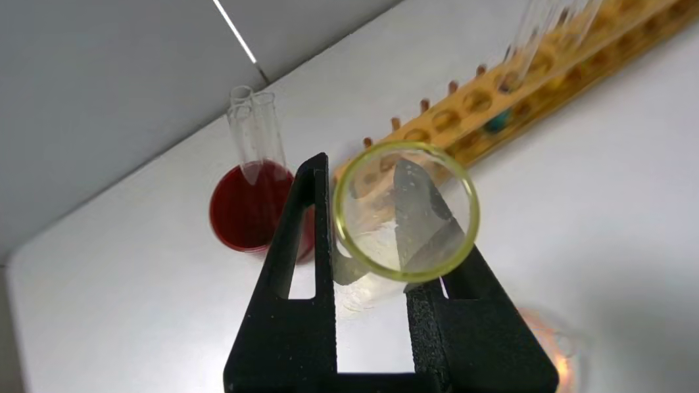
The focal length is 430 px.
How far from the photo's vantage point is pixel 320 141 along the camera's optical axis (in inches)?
18.32

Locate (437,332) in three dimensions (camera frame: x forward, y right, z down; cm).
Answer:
(7.8, 1.6, 2.5)

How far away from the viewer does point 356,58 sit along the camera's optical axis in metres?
0.491

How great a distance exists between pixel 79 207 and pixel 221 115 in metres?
0.211

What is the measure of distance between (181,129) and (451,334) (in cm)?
48.3

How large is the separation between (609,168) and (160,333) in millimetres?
466

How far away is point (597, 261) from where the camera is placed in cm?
37.7

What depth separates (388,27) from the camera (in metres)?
0.497

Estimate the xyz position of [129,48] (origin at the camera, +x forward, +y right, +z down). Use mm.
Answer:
(375, -203, -137)

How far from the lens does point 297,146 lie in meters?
0.469

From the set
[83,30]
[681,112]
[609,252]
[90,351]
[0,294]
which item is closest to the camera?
[83,30]

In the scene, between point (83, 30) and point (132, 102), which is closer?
point (83, 30)

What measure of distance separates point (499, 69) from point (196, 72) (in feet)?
0.982

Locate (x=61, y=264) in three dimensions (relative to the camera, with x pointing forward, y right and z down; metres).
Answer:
(0.483, -0.342, 0.081)

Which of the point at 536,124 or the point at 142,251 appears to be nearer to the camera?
the point at 536,124

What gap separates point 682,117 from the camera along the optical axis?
40.5 centimetres

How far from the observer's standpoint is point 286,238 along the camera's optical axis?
0.322 ft

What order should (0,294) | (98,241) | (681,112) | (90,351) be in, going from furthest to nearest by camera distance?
(0,294), (98,241), (90,351), (681,112)

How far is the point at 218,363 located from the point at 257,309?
376 millimetres

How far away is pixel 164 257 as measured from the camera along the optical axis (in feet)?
1.501

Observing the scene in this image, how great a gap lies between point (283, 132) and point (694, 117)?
0.399 m

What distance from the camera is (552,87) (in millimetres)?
421
